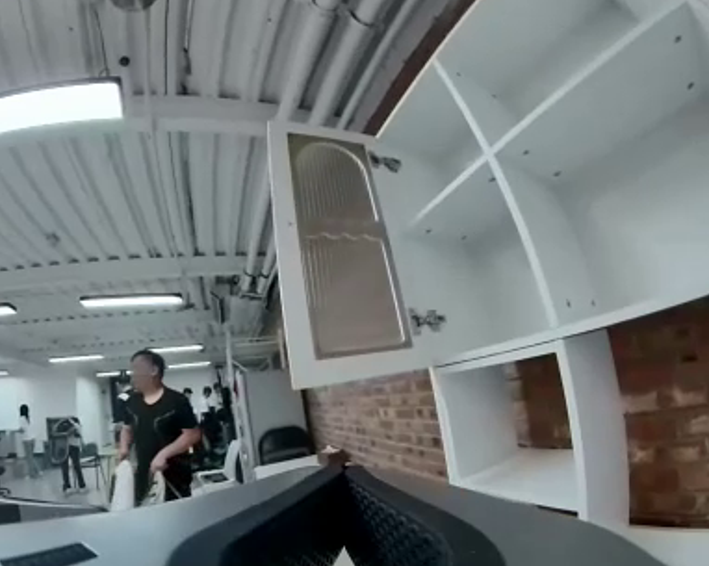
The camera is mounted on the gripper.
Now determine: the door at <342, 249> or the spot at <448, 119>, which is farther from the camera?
The spot at <448, 119>
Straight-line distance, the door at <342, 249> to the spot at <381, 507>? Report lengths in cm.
54.0cm
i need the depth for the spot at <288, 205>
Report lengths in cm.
58.2cm
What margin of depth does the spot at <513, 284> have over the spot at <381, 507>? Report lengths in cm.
57.1cm
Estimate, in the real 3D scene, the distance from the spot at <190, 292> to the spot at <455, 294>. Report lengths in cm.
370.1cm
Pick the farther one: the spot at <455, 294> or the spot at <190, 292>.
The spot at <190, 292>
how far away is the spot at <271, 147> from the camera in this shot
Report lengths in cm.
62.9cm
